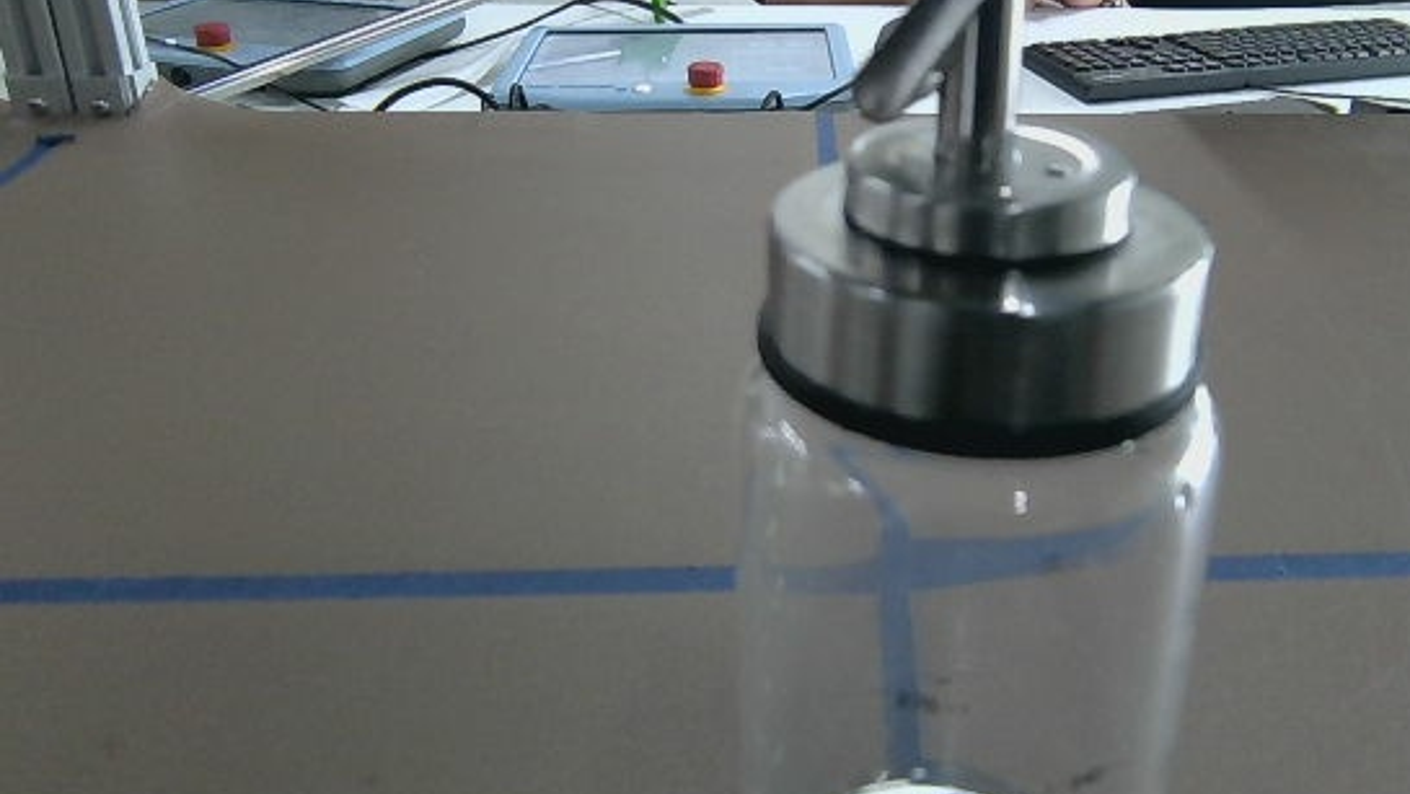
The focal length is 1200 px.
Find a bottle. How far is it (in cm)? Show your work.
Pixel: (979, 440)
Edges: (759, 334), (1199, 350)
Span in the image = √((1199 − 759)² + (350 − 334)²) = 440 px
Real span ≈ 4.9 cm
Depth = focal length × real span ÷ span in the image = 1200 × 4.9 ÷ 440 = 13.4 cm
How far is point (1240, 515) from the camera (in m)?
0.360
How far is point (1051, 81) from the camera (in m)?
1.103
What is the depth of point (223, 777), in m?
0.264
